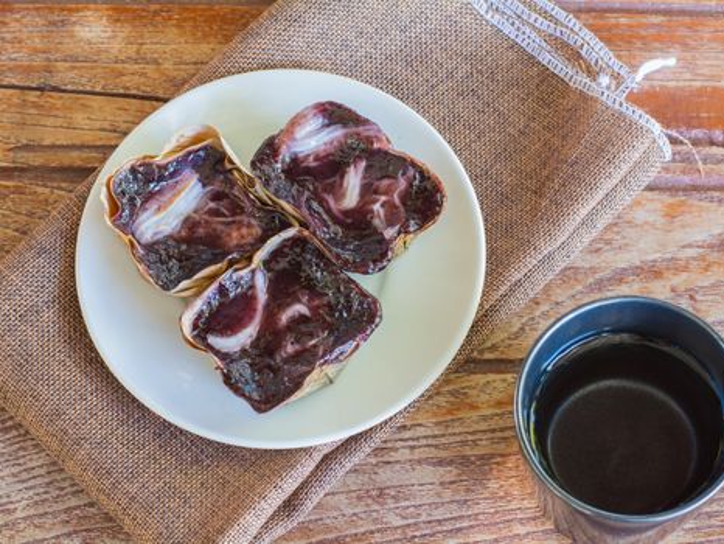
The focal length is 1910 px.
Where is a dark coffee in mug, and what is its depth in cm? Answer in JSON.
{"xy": [628, 425], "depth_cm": 76.3}
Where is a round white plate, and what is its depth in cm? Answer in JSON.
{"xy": [403, 288], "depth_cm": 79.4}
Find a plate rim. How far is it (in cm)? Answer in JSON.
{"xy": [344, 429], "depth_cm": 76.6}
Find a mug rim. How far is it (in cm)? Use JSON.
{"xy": [597, 510], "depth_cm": 70.2}
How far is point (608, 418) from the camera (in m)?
0.77
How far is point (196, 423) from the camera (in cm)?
77.0
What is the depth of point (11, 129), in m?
0.84
